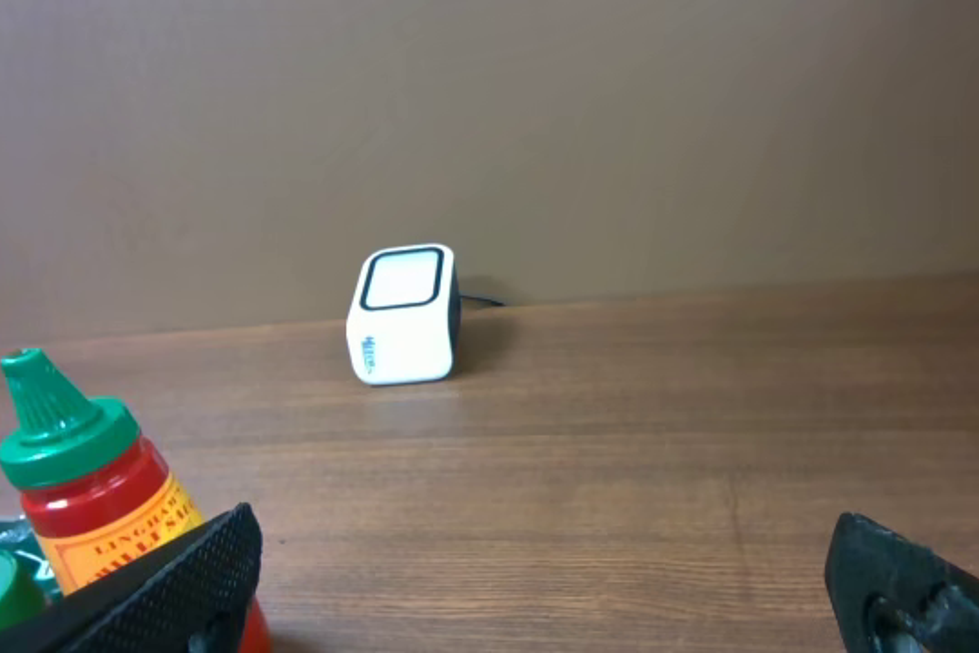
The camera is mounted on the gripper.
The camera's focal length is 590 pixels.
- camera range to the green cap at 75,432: 8 in.
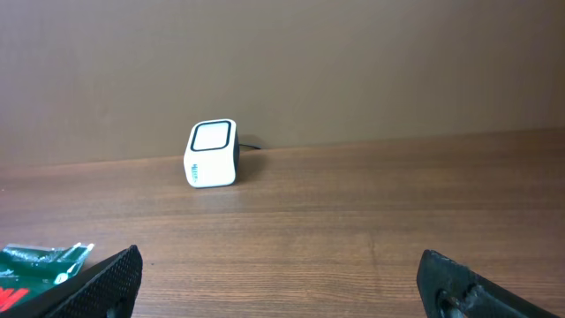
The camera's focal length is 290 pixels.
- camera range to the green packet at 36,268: 14 in.
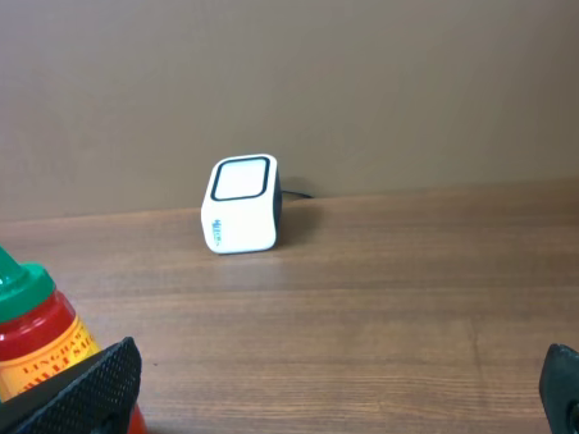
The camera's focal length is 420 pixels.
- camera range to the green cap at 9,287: 8 in.
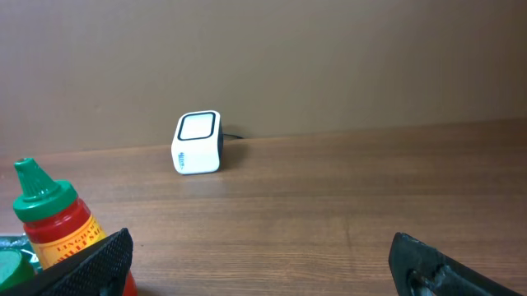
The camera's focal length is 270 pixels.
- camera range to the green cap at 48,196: 8 in.
